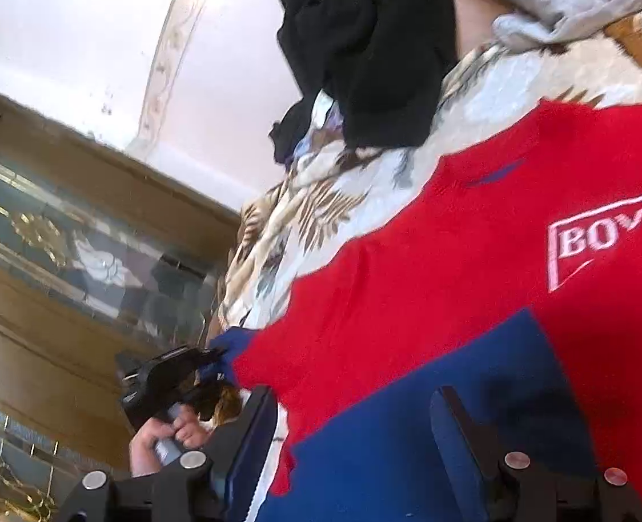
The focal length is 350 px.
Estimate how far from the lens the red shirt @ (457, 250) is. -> 23.6 cm
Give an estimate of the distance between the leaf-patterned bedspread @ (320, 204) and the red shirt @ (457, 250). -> 30.9 cm
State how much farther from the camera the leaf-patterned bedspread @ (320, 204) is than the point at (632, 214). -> 39.3 cm
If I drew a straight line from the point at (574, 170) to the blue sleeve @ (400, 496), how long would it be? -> 22.4 cm
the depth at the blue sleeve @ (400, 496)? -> 16.2 cm
